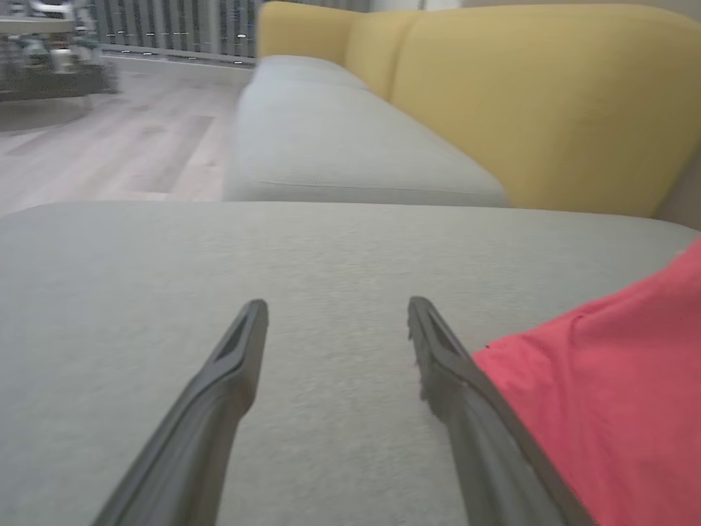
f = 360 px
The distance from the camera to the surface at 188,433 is 60 millimetres.
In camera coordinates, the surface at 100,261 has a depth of 291 millimetres.
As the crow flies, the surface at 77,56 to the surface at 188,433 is 3172 millimetres.
